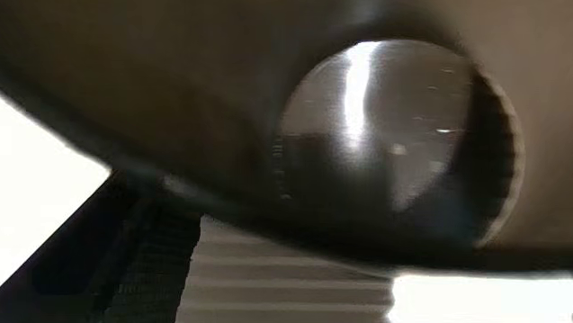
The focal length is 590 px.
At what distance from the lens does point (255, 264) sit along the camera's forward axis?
136mm

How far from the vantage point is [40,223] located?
21.0cm

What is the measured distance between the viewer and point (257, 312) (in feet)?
0.435

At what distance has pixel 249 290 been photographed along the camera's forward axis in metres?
0.134

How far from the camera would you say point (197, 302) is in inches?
5.32

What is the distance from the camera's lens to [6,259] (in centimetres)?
20.5

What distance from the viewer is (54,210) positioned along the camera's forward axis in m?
0.210
